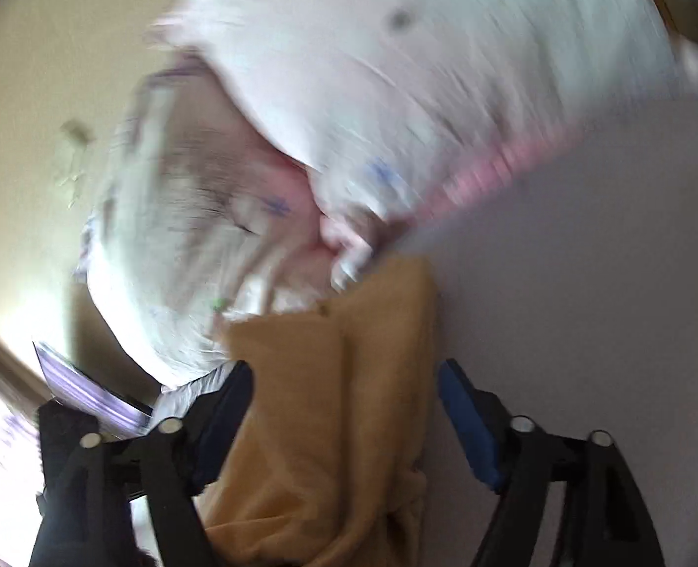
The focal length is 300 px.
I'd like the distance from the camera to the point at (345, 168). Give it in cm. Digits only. 21.4
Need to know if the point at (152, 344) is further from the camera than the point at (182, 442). yes
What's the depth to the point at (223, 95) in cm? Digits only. 23.6
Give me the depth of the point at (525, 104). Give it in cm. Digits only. 14.6
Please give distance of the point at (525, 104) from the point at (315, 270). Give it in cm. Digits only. 22.7
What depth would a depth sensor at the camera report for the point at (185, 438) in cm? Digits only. 6.7
